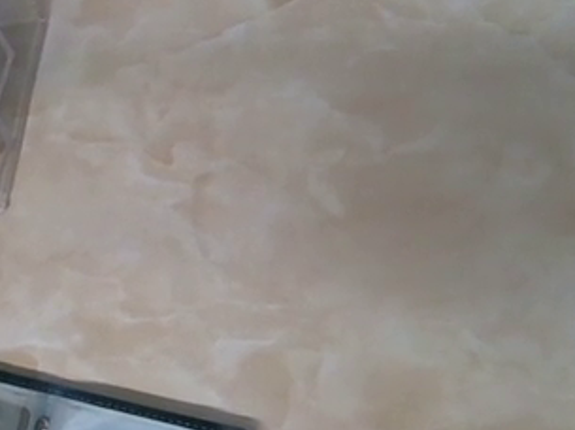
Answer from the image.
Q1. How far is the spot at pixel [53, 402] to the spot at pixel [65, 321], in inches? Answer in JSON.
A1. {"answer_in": 1.3}

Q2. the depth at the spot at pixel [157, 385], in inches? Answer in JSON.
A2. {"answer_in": 10.2}

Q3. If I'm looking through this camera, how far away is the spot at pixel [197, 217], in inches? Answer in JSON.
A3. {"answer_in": 10.8}

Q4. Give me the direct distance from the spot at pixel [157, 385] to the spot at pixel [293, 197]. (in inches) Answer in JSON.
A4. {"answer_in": 3.2}

